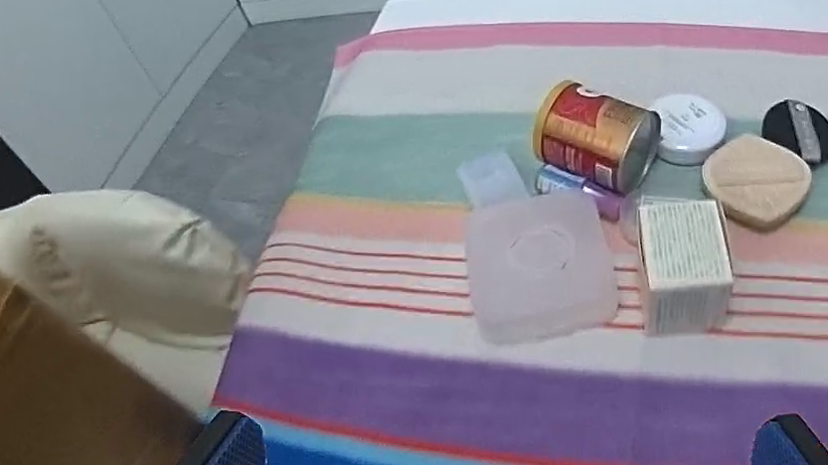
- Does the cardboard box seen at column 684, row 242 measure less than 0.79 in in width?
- No
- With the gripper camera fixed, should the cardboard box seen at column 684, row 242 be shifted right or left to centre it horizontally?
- Left
